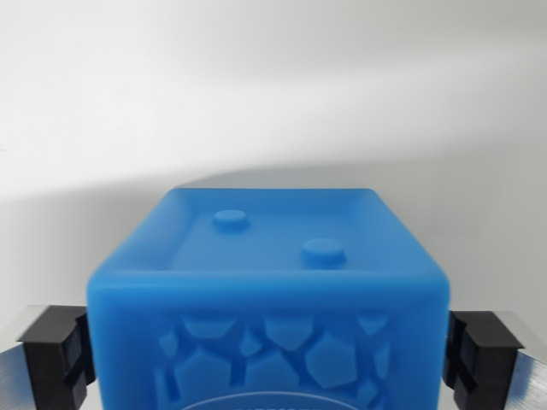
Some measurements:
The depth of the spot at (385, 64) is 3.9 in.
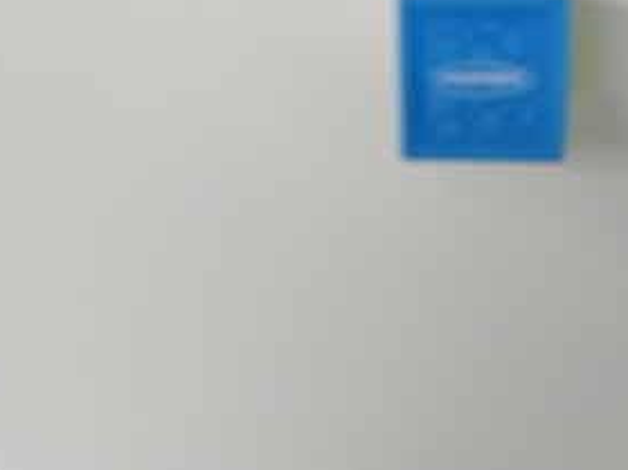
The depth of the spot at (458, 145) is 14.1 in.
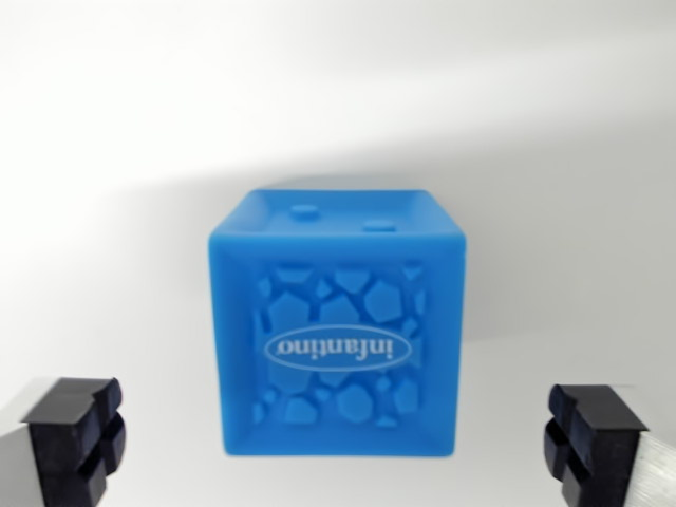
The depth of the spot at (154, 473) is 7.3 in.
